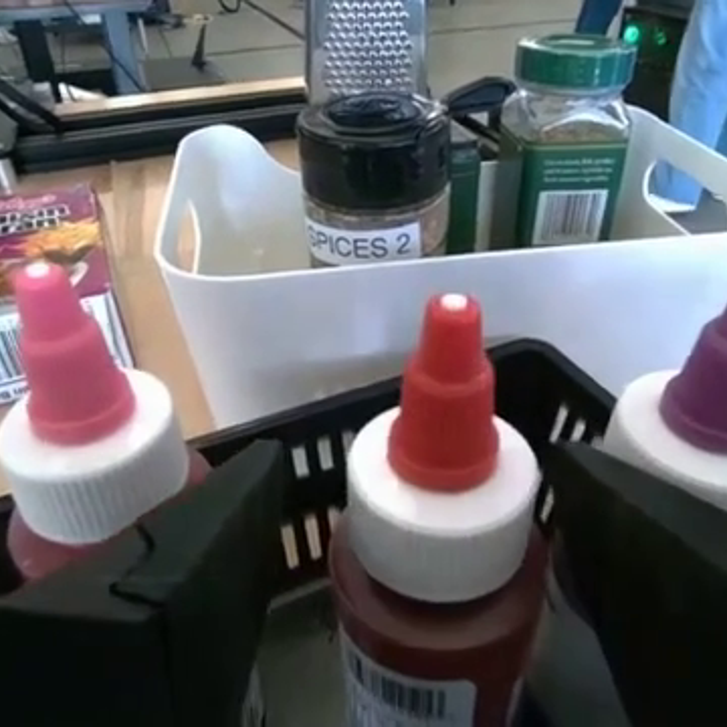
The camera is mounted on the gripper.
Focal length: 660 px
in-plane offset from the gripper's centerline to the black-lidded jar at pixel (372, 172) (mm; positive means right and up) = [-9, +41]
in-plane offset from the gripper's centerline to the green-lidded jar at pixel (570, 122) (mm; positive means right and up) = [+69, +53]
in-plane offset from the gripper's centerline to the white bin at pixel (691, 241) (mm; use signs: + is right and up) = [+81, +22]
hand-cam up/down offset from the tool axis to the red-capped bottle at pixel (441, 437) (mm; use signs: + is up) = +18
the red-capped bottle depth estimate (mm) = 83
